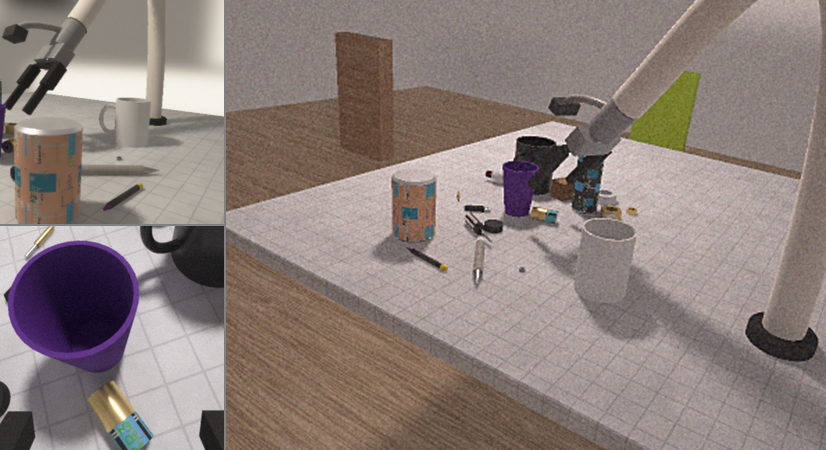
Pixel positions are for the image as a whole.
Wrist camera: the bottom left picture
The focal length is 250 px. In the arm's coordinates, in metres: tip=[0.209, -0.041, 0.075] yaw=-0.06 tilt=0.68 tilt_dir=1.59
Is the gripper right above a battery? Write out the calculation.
Battery: pixel (119, 418)
Spot straight below the gripper: (122, 423)
Offset right in the picture ≈ -0.001 m
Offset up in the picture ≈ 0.003 m
Picture right, in the arm's axes = (cos(yaw), sin(yaw)) = (cos(-0.06), sin(-0.06)) = (0.998, -0.060)
Picture up, in the arm's axes = (-sin(yaw), cos(yaw)) = (0.060, 0.998)
Move = offset right * picture right + offset up * picture up = -0.001 * (0.998, -0.060) + 0.003 * (0.060, 0.998) = (-0.001, 0.003) m
Goal = tip + move = (0.209, -0.041) + (-0.001, 0.003) = (0.208, -0.038) m
Length of the move = sqrt((-0.001)^2 + 0.003^2) = 0.003 m
Lined up (within 0.02 m)? 0.003 < 0.02, so yes
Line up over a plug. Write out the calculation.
Plug: pixel (41, 240)
Spot straight below the gripper: (122, 423)
Offset right in the picture ≈ -0.085 m
Offset up in the picture ≈ 0.180 m
Picture right, in the arm's axes = (cos(yaw), sin(yaw)) = (cos(-0.06), sin(-0.06)) = (0.998, -0.060)
Picture up, in the arm's axes = (-sin(yaw), cos(yaw)) = (0.060, 0.998)
Move = offset right * picture right + offset up * picture up = -0.085 * (0.998, -0.060) + 0.180 * (0.060, 0.998) = (-0.074, 0.185) m
Goal = tip + move = (0.209, -0.041) + (-0.074, 0.185) = (0.135, 0.144) m
Length of the move = sqrt((-0.074)^2 + 0.185^2) = 0.199 m
Lined up already (within 0.02 m)? 0.199 >= 0.02, so no
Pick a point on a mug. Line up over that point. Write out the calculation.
Mug: pixel (219, 235)
Spot straight below the gripper: (122, 423)
Offset right in the picture ≈ 0.074 m
Offset up in the picture ≈ 0.126 m
Picture right, in the arm's axes = (cos(yaw), sin(yaw)) = (cos(-0.06), sin(-0.06)) = (0.998, -0.060)
Picture up, in the arm's axes = (-sin(yaw), cos(yaw)) = (0.060, 0.998)
Move = offset right * picture right + offset up * picture up = 0.074 * (0.998, -0.060) + 0.126 * (0.060, 0.998) = (0.081, 0.121) m
Goal = tip + move = (0.209, -0.041) + (0.081, 0.121) = (0.290, 0.080) m
Length of the move = sqrt(0.081^2 + 0.121^2) = 0.146 m
Lined up already (within 0.02 m)? 0.146 >= 0.02, so no
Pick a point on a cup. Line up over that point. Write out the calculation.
Cup: pixel (75, 304)
Spot straight below the gripper: (122, 423)
Offset right in the picture ≈ -0.035 m
Offset up in the picture ≈ 0.088 m
Picture right, in the arm's axes = (cos(yaw), sin(yaw)) = (cos(-0.06), sin(-0.06)) = (0.998, -0.060)
Picture up, in the arm's axes = (-sin(yaw), cos(yaw)) = (0.060, 0.998)
Move = offset right * picture right + offset up * picture up = -0.035 * (0.998, -0.060) + 0.088 * (0.060, 0.998) = (-0.030, 0.090) m
Goal = tip + move = (0.209, -0.041) + (-0.030, 0.090) = (0.179, 0.049) m
Length of the move = sqrt((-0.030)^2 + 0.090^2) = 0.095 m
Lined up already (within 0.02 m)? 0.095 >= 0.02, so no
